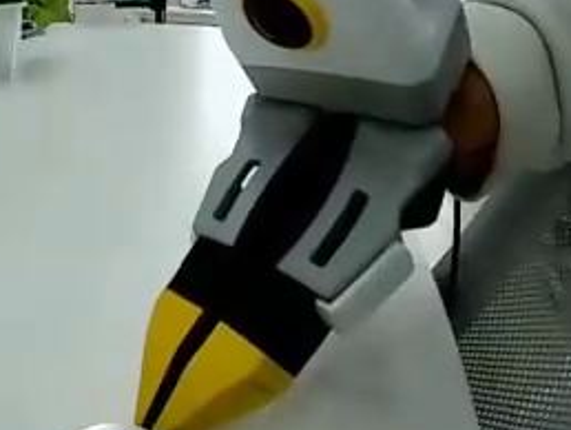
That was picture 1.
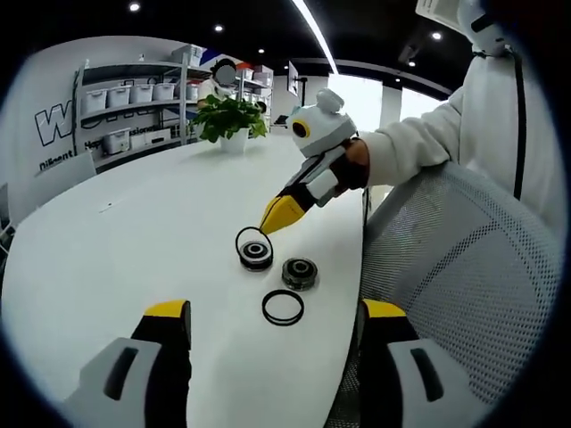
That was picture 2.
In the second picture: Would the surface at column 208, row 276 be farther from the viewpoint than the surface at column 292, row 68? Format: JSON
{"result": false}
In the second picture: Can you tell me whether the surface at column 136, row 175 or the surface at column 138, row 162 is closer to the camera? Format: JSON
{"result": "surface at column 136, row 175"}
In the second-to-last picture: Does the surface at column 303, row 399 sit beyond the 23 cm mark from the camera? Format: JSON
{"result": false}
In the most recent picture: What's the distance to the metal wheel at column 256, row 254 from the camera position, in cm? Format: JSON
{"result_cm": 23.4}
